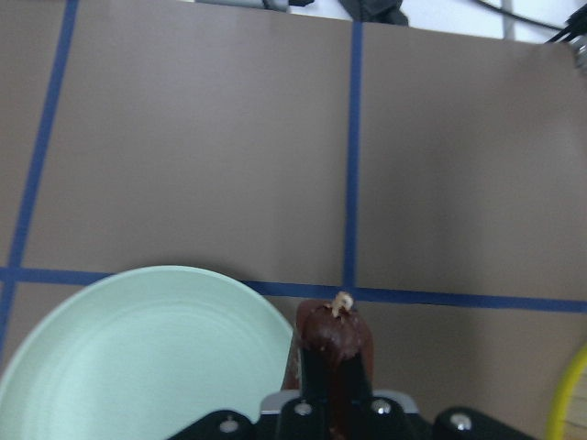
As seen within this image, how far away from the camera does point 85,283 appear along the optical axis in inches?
11.82

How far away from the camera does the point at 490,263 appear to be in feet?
1.10

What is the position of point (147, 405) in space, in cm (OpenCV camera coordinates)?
(-10.1, 12.5, 28.4)

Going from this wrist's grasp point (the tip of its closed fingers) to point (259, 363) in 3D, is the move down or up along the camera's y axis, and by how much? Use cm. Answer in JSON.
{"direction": "down", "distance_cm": 4.2}

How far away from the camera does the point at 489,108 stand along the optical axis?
1.209ft

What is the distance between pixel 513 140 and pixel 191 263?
0.29m

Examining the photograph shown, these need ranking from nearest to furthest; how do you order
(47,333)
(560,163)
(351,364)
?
1. (351,364)
2. (47,333)
3. (560,163)

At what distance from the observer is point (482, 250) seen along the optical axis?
339 mm

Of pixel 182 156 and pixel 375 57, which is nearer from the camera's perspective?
pixel 182 156

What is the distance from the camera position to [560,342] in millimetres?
329

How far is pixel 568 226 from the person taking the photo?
0.35 m

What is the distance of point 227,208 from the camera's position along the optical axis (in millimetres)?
324

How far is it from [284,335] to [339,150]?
15.2cm

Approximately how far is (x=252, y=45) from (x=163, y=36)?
0.241 ft

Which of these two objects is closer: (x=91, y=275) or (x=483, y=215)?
(x=91, y=275)

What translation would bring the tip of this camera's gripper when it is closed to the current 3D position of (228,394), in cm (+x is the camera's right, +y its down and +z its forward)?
(-5.9, 6.2, 13.1)

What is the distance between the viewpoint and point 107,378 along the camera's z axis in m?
0.28

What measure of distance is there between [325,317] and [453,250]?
0.699 feet

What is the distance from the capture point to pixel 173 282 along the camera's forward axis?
0.955 ft

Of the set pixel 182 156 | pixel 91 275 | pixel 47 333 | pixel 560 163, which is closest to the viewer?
pixel 47 333

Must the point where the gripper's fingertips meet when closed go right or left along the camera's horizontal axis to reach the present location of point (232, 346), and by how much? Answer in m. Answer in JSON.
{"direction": "left", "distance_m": 0.058}

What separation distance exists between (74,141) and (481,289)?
0.33m

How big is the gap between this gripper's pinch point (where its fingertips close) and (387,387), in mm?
168

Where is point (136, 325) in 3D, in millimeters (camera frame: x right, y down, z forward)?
(-112, 74, 294)

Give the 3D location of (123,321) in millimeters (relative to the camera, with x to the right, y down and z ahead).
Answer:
(-120, 70, 292)

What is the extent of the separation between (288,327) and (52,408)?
0.16 metres
